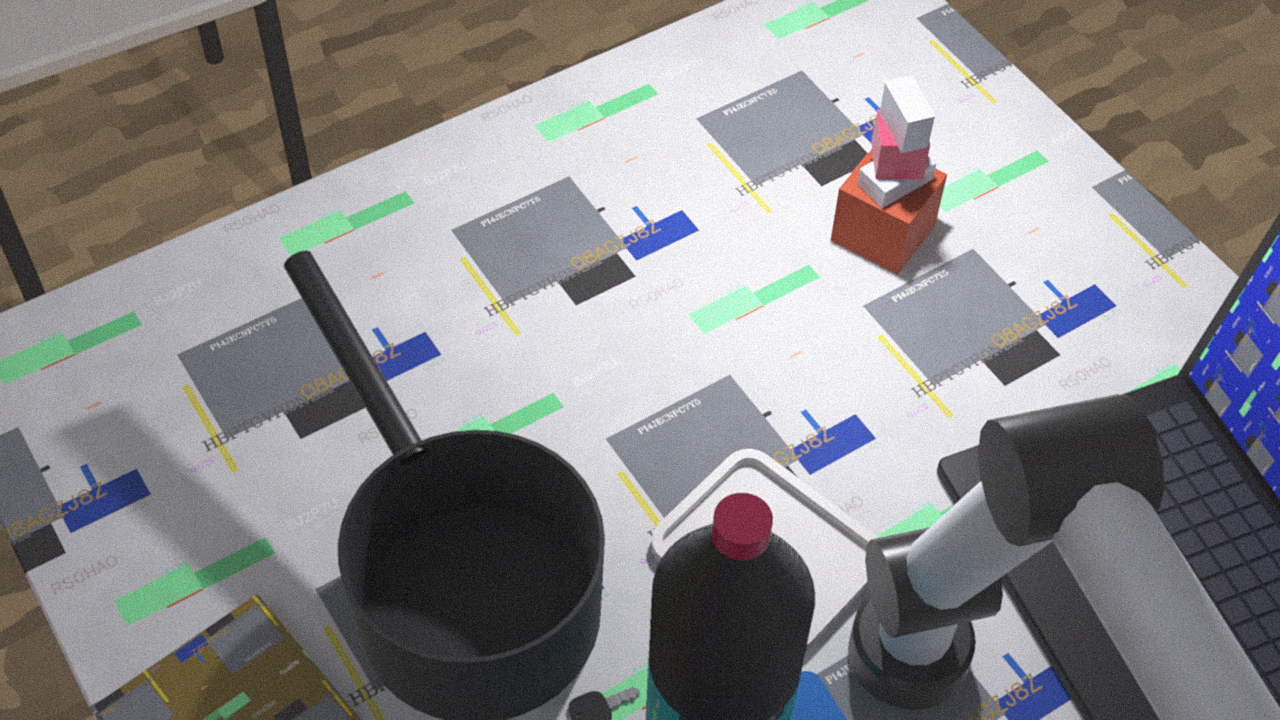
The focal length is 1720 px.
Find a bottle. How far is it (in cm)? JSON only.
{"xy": [729, 620], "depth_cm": 88.2}
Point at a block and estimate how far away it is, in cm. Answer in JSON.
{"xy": [887, 224], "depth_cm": 131.6}
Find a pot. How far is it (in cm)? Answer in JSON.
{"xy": [462, 551], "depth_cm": 119.4}
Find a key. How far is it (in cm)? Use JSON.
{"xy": [598, 704], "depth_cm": 112.9}
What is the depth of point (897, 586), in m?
1.034
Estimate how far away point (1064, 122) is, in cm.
145.1
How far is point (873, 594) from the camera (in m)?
1.085
